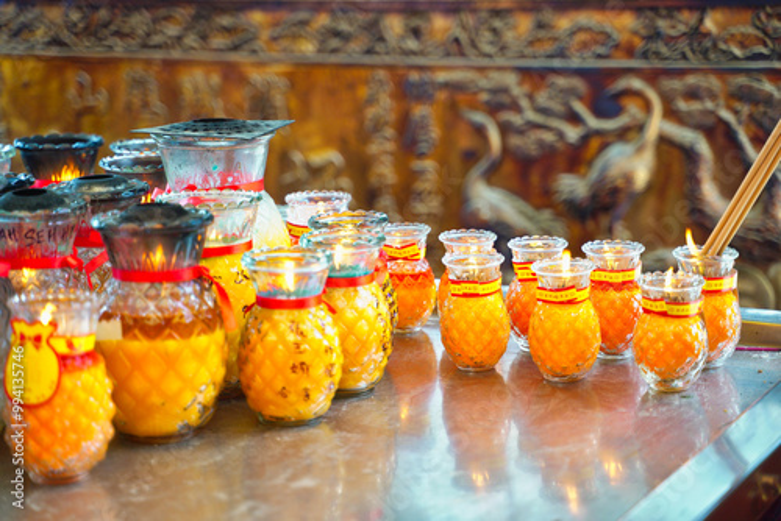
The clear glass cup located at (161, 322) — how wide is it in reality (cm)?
It's about 9.5 cm across.
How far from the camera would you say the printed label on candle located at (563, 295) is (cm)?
130.5 cm from the camera.
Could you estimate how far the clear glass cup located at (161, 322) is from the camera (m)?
I'd say 1.168 m.
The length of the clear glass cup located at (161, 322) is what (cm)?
It measures roughly 18.0 cm.
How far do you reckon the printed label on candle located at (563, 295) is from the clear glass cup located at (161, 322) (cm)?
Around 34.9 cm.
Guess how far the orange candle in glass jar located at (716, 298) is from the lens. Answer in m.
The orange candle in glass jar located at (716, 298) sits about 1.354 m away.
